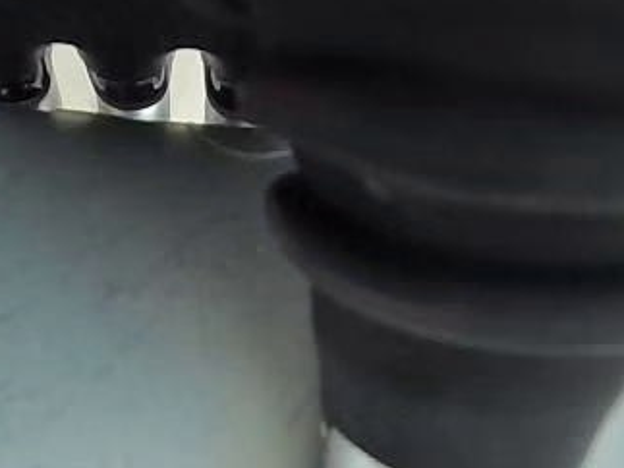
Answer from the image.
Tell me the distance between the camera and pixel (0, 238). A rough figure will do.
Answer:
approximately 8 cm
Depth estimate for pixel (226, 24), please. A rough figure will do.
Answer:
approximately 6 cm
Please tell me whether pixel (277, 10) or pixel (29, 250) is farther from the camera.
Answer:
pixel (29, 250)
I need the actual distance from pixel (132, 399) to pixel (0, 238), not the on-screen one. A rough figure will do.
Answer:
approximately 3 cm
Pixel (480, 463): less than 3 cm from camera?
Answer:
no
How far is pixel (138, 14) from where the picture was taken? A rough figure will do.
Answer:
approximately 7 cm
